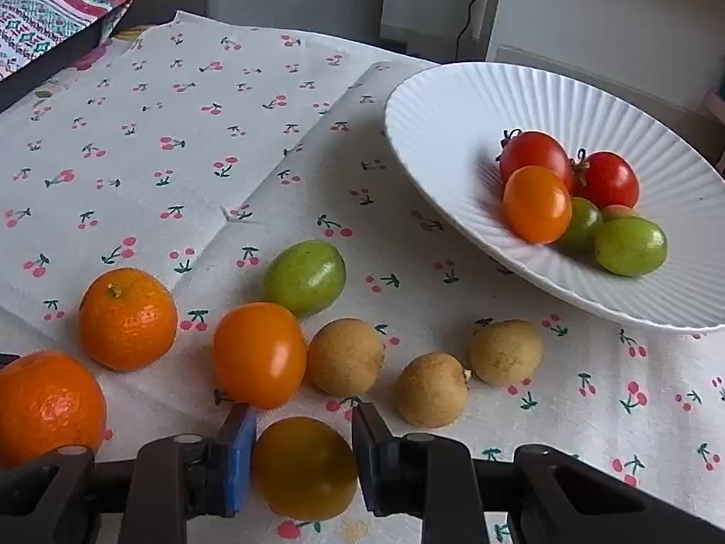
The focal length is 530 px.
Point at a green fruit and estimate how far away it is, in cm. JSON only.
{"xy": [305, 280], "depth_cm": 19.4}
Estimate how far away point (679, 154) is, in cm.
25.3
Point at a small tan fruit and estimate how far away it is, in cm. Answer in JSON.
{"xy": [348, 350], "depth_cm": 17.2}
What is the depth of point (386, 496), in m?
0.099
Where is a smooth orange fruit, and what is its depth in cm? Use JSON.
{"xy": [128, 315], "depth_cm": 17.1}
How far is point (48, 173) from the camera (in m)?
0.267
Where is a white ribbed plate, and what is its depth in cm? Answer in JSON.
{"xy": [447, 120], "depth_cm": 26.0}
